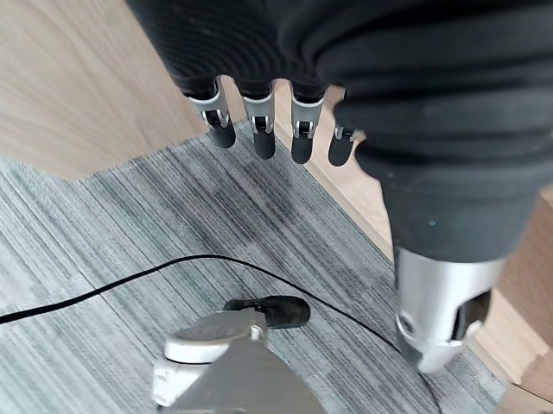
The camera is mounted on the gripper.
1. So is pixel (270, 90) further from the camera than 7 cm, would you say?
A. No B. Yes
B. Yes
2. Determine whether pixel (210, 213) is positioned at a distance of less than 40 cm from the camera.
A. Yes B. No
B. No
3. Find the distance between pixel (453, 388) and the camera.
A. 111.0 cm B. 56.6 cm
B. 56.6 cm
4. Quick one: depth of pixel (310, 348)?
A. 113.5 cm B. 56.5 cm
B. 56.5 cm
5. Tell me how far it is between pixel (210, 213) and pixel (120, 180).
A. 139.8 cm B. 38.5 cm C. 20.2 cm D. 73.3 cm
C. 20.2 cm
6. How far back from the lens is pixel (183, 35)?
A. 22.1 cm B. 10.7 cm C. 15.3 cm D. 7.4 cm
D. 7.4 cm
